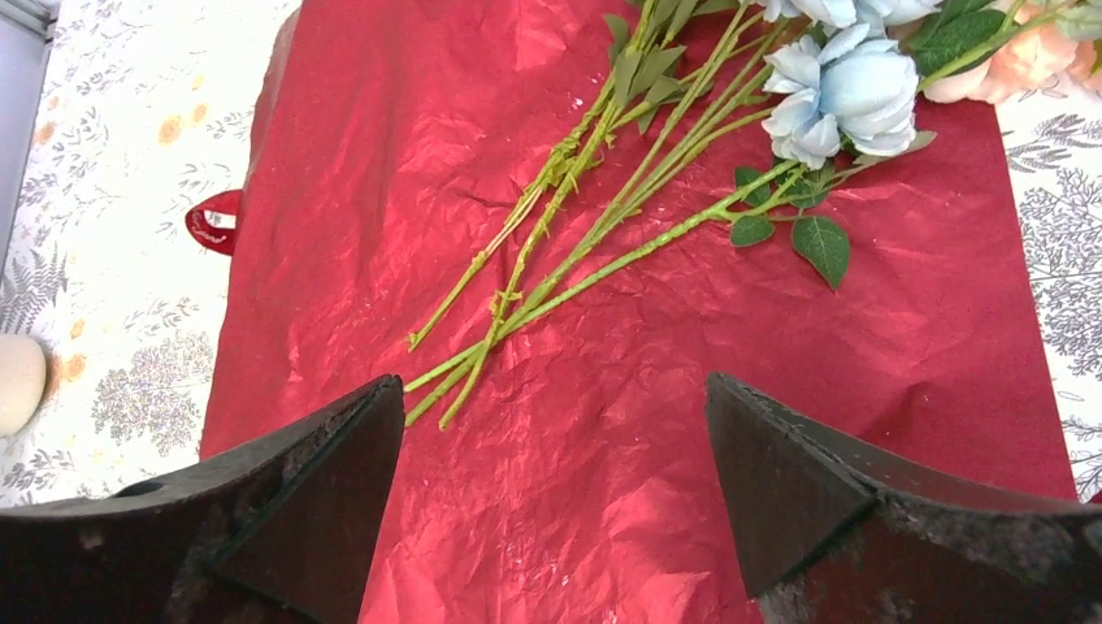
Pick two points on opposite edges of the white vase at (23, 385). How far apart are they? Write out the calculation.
True span ≈ 8.5 cm
Edge pixels: (23, 336), (23, 427)
Span in pixels = 427 - 336 = 91 px
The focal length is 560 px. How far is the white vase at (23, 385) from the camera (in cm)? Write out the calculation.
Depth = focal length × true span / span in pixels = 560 × 8.5 / 91 = 52.3 cm
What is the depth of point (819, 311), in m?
0.29
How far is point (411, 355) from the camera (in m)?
0.38
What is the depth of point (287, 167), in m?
0.45
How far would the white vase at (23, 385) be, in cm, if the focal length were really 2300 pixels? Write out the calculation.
Depth = focal length × true span / span in pixels = 2300 × 8.5 / 91 = 214.8 cm
